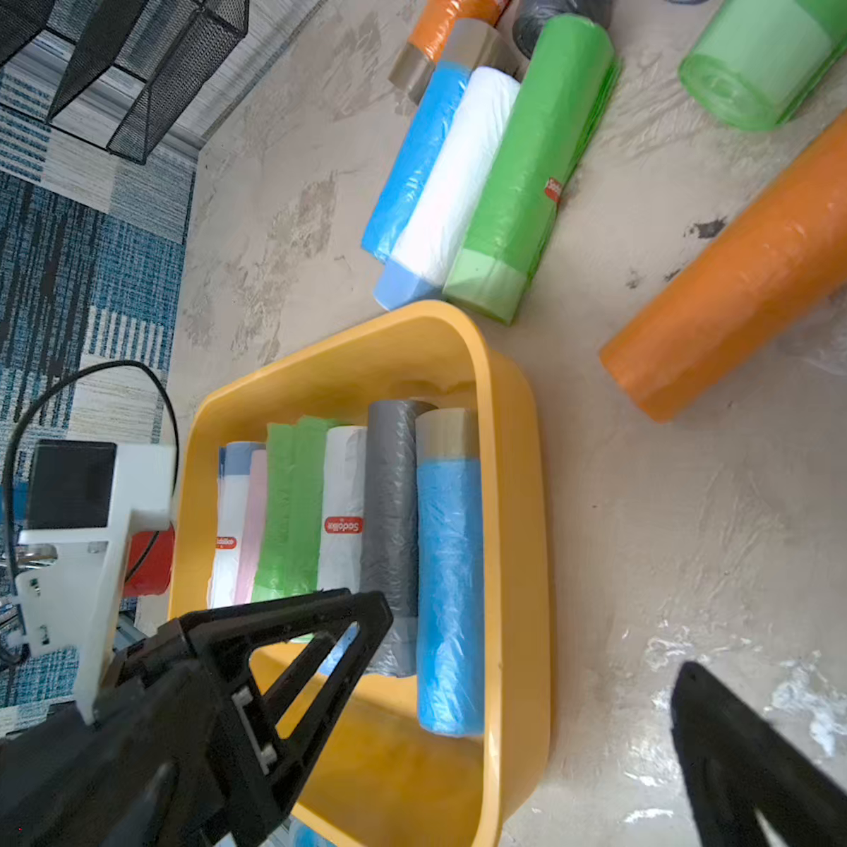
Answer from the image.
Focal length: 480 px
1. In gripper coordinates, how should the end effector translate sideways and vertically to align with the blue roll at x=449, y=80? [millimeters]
right 4, up 135
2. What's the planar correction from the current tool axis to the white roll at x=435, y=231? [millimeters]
left 4, up 53
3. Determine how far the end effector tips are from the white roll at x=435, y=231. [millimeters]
265
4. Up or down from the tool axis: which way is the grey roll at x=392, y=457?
down
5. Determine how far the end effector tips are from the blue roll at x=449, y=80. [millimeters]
337
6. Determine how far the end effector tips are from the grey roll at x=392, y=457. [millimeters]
201
